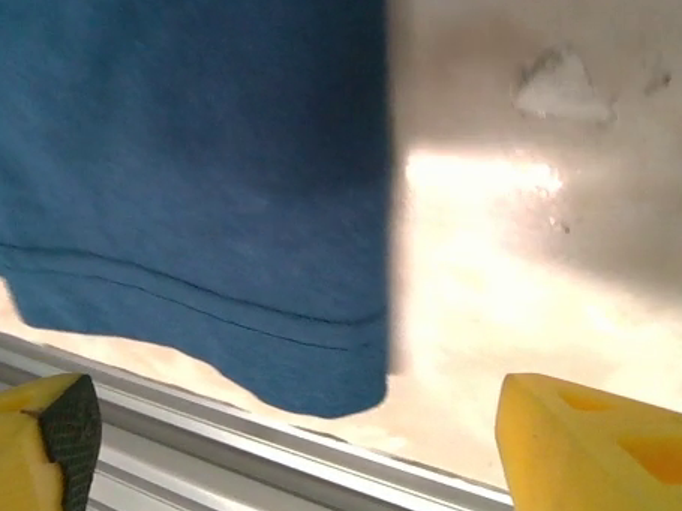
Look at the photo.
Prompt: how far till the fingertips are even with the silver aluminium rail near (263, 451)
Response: Around 5.7 centimetres forward.

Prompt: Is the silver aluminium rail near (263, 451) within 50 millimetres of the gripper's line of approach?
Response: no

